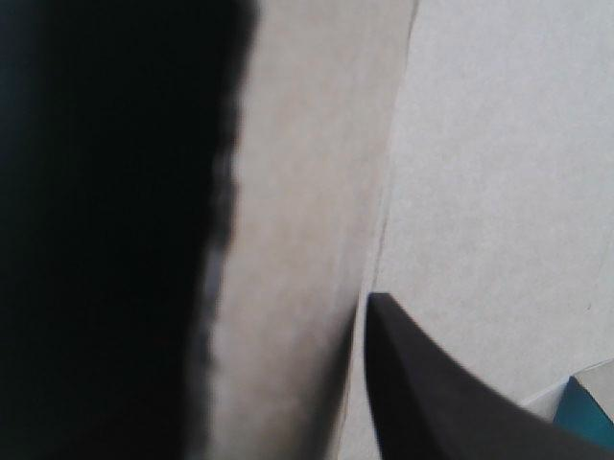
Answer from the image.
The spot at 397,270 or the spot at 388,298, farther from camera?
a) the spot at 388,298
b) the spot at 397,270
b

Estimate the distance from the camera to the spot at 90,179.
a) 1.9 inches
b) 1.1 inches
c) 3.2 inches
c

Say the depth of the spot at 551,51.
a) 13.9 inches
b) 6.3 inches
b

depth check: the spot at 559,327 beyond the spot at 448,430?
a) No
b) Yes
b

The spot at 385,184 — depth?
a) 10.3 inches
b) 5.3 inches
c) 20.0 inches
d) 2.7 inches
b

